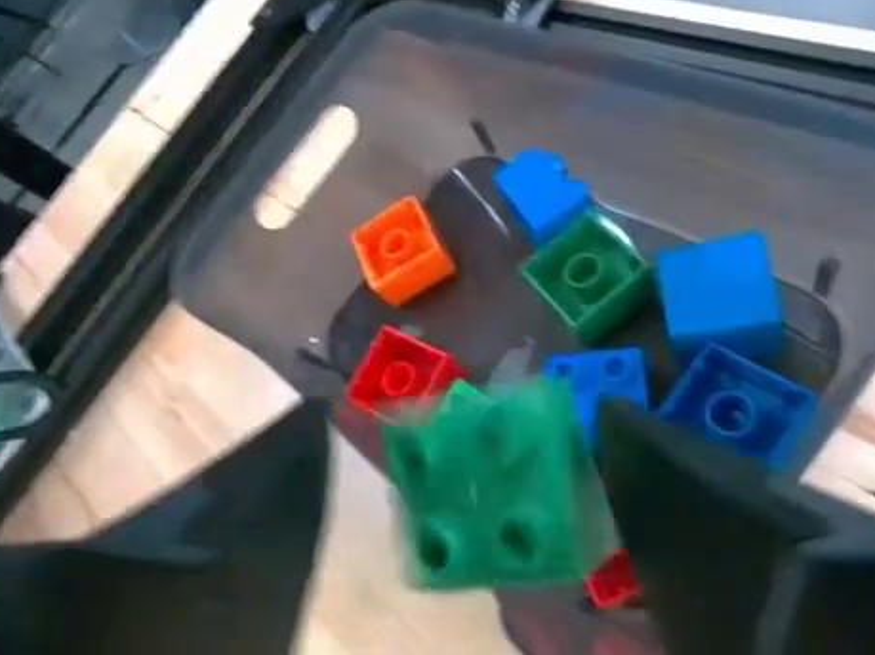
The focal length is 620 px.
Which gripper-frame move puts the fingers right at the grey bin at (x=858, y=160)? right by 142 mm, up by 31 mm, forward by 119 mm
